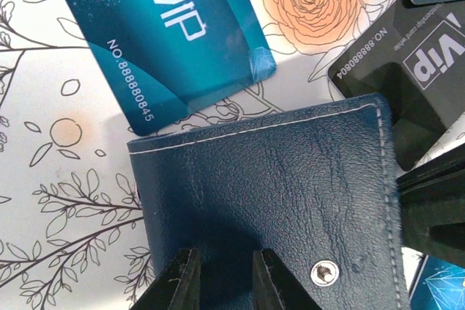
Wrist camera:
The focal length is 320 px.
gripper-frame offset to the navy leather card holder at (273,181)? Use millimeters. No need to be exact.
right 13, up 23, forward 10
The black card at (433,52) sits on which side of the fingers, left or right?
right
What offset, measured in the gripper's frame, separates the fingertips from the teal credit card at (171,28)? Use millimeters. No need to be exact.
left 18, up 64, forward 36
